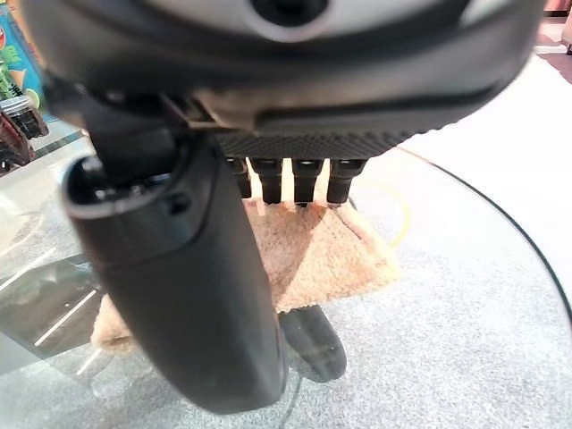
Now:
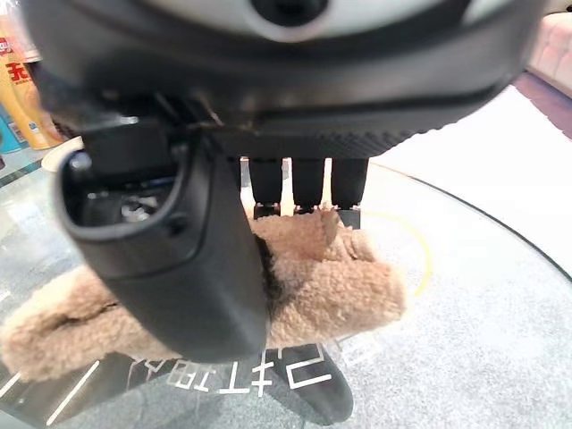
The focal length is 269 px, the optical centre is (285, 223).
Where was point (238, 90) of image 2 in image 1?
on the gripper
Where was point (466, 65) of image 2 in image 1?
on the gripper
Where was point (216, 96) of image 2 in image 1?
on the gripper
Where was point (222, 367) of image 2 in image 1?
hidden
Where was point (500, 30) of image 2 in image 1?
on the gripper
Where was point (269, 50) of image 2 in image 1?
on the gripper
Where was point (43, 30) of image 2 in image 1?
on the gripper
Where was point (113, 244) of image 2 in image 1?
on the gripper
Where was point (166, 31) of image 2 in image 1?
on the gripper
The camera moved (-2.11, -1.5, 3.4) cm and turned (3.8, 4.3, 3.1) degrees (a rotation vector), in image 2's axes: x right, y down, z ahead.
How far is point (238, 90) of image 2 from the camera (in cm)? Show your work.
In image 1: it moves with the camera, so can't triangulate
Depth ≈ 5.3 cm
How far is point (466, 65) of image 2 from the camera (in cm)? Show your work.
In image 1: it moves with the camera, so can't triangulate
Depth ≈ 5.3 cm
